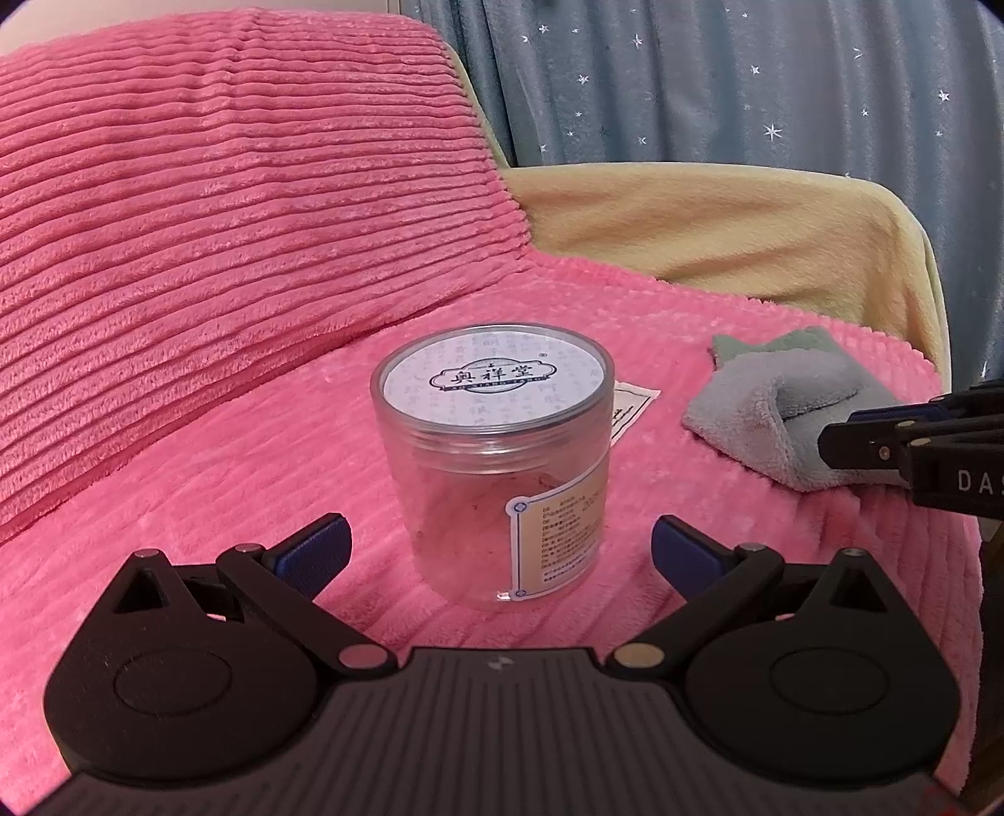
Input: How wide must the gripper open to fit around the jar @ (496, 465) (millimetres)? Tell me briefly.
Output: The width of the jar @ (496, 465) is 72 millimetres.
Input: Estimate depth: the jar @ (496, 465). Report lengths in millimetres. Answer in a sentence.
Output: The camera sees the jar @ (496, 465) at a depth of 136 millimetres.
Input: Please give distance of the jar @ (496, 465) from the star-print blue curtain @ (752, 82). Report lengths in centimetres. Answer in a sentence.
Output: The direct distance between the jar @ (496, 465) and the star-print blue curtain @ (752, 82) works out to 73.4 centimetres.
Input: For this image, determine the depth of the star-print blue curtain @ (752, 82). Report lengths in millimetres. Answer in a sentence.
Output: The camera sees the star-print blue curtain @ (752, 82) at a depth of 503 millimetres.
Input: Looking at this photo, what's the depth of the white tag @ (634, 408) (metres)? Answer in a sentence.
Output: The white tag @ (634, 408) appears at a camera distance of 0.286 metres.
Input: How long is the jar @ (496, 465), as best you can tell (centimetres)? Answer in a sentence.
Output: Based on the photo, the length of the jar @ (496, 465) is estimated at 11.1 centimetres.
